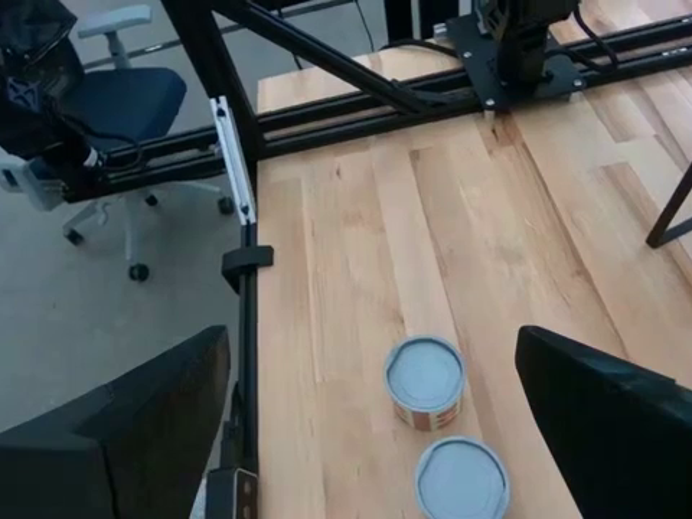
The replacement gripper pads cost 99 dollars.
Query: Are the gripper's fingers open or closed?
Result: Open, with nothing held
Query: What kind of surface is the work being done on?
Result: It is a light wooden tabletop made of joined planks.
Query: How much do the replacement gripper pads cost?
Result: The replacement gripper pads cost 99 dollars.
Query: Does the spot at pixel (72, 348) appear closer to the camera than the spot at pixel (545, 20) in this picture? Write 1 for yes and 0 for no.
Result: 0
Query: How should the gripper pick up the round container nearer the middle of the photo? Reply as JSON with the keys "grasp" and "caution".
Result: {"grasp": "close the fingers around its sides", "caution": "avoid bumping the other round container next to it"}
